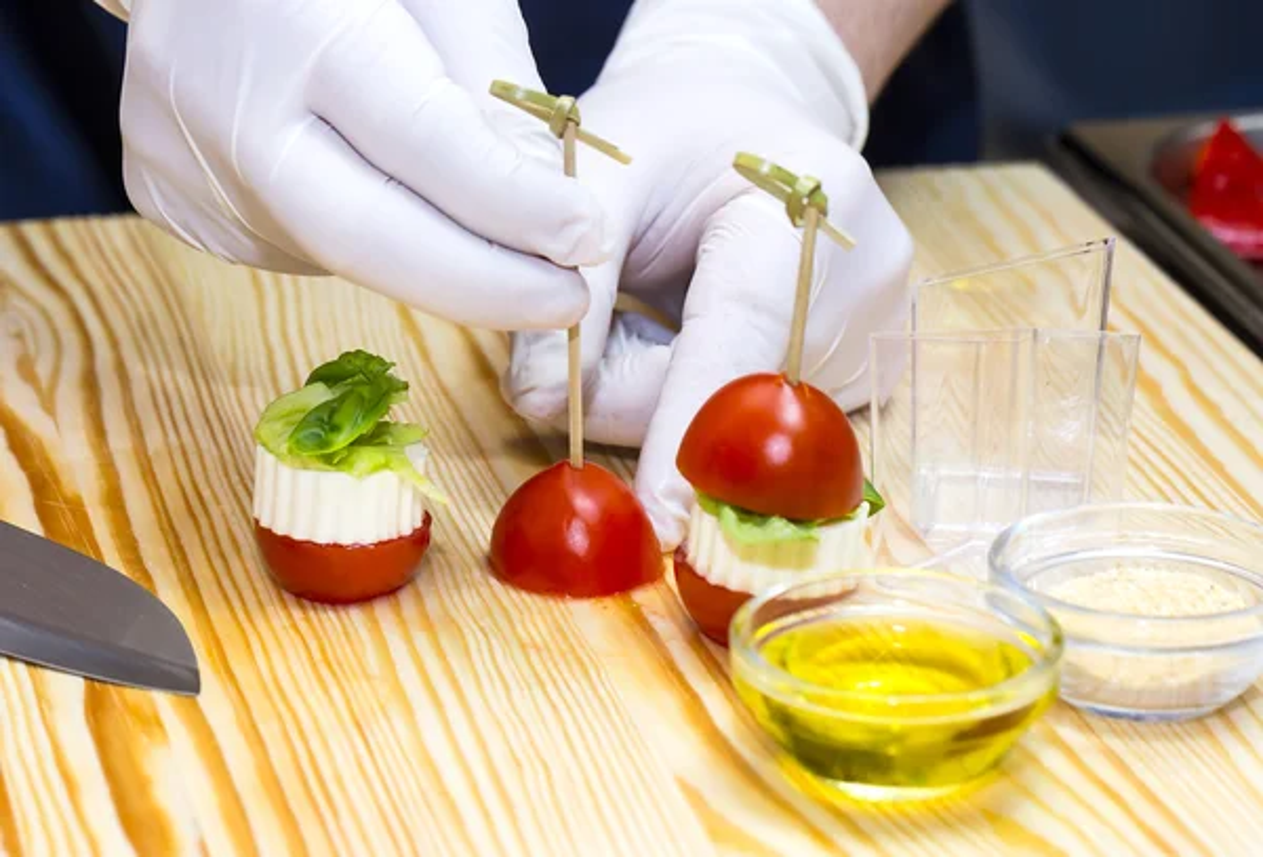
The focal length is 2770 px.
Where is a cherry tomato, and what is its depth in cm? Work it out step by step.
Pixel: (773, 449)
Edge pixels: (689, 426), (861, 474)
Size in pixels = √((861 - 689)² + (474 - 426)²) = 179 px
True size ≈ 3.5 cm
Depth = focal length · true size / size in pixels = 2770 · 3.5 / 179 = 54.2 cm
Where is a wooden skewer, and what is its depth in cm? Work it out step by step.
Pixel: (571, 135)
Edge pixels: (546, 93), (579, 464)
Size in pixels = √((579 - 546)² + (464 - 93)²) = 372 px
True size ≈ 7.4 cm
Depth = focal length · true size / size in pixels = 2770 · 7.4 / 372 = 55.1 cm
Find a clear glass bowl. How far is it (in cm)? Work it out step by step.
Pixel: (893, 679)
Edge pixels: (733, 679), (1053, 679)
Size in pixels = 1053 - 733 = 320 px
True size ≈ 5.9 cm
Depth = focal length · true size / size in pixels = 2770 · 5.9 / 320 = 51.1 cm
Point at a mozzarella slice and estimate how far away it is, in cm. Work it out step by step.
Pixel: (773, 554)
Edge pixels: (687, 556), (868, 548)
Size in pixels = √((868 - 687)² + (556 - 548)²) = 181 px
True size ≈ 3.6 cm
Depth = focal length · true size / size in pixels = 2770 · 3.6 / 181 = 55.1 cm
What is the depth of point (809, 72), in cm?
70.4
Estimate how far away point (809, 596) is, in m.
0.525
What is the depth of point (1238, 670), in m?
0.525
